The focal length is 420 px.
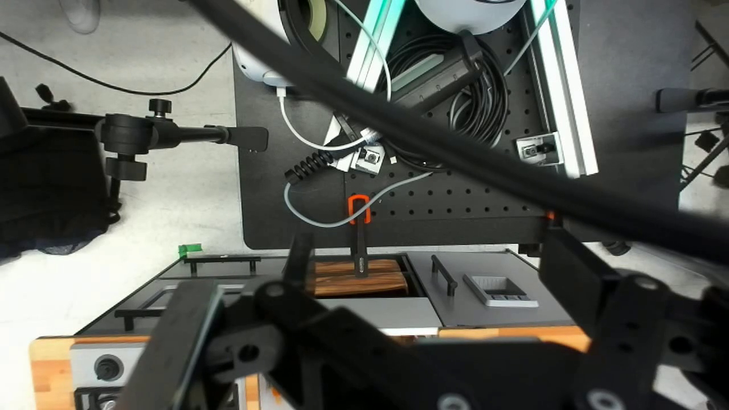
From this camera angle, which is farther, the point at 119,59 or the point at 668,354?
the point at 119,59

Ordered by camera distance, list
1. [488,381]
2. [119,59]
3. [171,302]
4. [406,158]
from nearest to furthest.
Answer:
[488,381], [171,302], [406,158], [119,59]

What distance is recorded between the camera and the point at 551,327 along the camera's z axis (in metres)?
0.768

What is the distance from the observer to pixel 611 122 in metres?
0.600

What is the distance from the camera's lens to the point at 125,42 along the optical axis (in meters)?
1.292

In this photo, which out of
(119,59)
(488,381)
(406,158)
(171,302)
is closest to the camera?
(488,381)

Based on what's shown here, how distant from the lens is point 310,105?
1.864ft

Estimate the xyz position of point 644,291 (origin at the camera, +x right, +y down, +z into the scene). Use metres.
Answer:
(0.076, 0.023, 0.113)

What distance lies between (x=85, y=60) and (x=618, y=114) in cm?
144.8

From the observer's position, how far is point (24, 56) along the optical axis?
129.4 cm

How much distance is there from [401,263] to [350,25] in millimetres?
819

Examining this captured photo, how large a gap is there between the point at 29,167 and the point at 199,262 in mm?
569

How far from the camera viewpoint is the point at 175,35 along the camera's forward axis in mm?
1291

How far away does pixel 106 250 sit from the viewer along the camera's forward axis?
4.564 ft

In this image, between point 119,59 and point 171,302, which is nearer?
point 171,302

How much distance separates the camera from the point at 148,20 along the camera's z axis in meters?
1.285

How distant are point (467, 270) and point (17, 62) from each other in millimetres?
1498

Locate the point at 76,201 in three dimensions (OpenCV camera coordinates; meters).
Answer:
(-0.869, -0.011, 1.265)

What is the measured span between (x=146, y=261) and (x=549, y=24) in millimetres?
1354

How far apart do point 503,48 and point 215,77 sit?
0.997 m

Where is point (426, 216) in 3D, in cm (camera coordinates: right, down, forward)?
(8.7, 1.5, 58.3)

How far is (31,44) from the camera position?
1.289 meters

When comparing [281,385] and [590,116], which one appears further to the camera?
[590,116]
